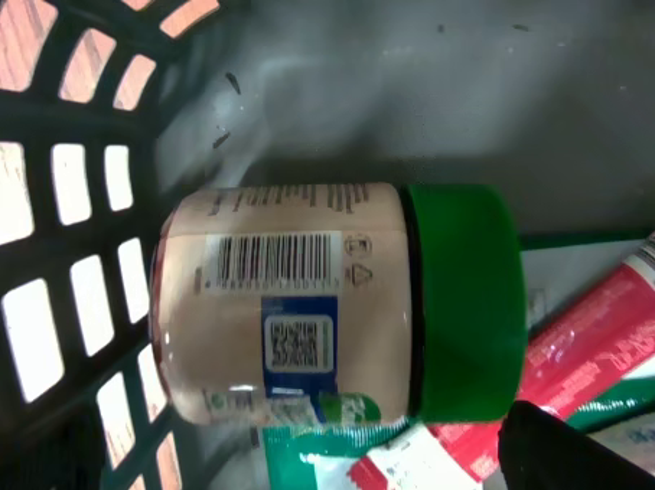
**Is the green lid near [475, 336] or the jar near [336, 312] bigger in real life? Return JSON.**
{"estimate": "jar"}

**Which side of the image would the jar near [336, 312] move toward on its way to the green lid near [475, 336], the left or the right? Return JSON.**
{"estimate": "right"}

